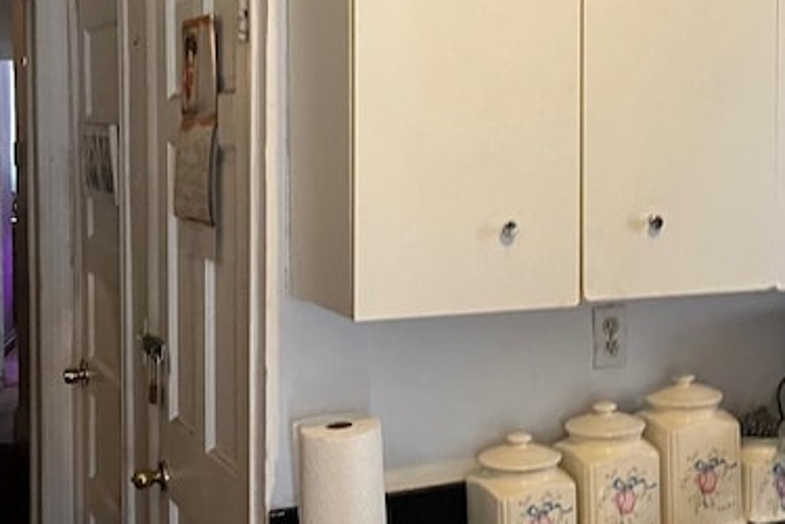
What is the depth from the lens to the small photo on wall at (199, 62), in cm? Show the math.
Edge pixels: (200, 15), (200, 122)
Physical size across the line of sight ≈ 18.3 cm
Apparent size = 122 - 15 = 107 px
Focal length ≈ 1250 px
Depth = focal length * physical size / apparent size = 1250 * 18.3 / 107 = 213.8 cm
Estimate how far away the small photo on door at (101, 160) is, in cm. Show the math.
Edge pixels: (97, 123), (99, 194)
Physical size across the line of sight ≈ 17.6 cm
Apparent size = sqrt((99 - 97)^2 + (194 - 123)^2) = 71 px
Depth = focal length * physical size / apparent size = 1250 * 17.6 / 71 = 309.9 cm
